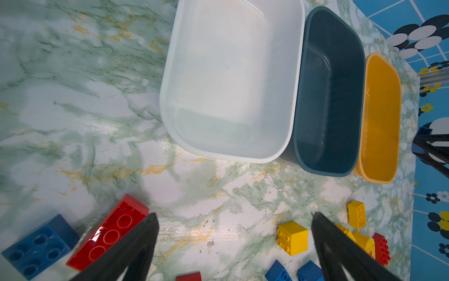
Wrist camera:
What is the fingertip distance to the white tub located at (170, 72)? 0.126 meters
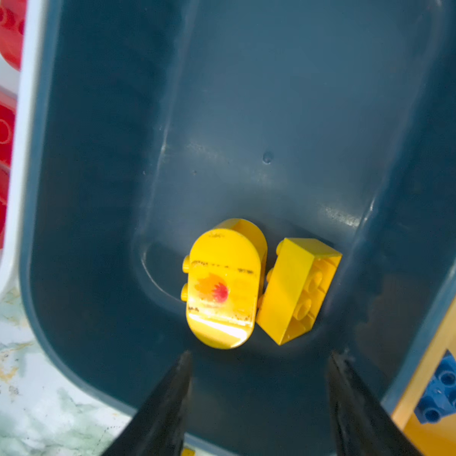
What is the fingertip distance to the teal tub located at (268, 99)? 0.126 meters
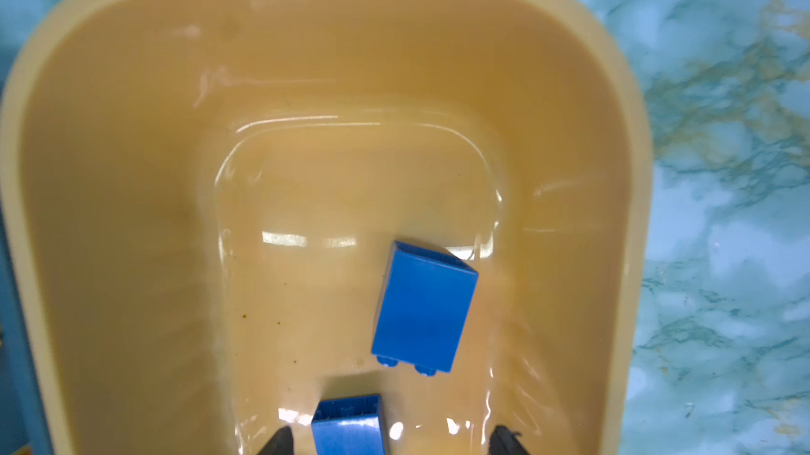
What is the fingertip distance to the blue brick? 0.056 meters
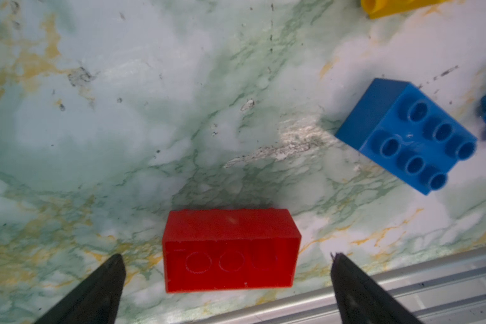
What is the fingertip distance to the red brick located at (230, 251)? 0.009 meters
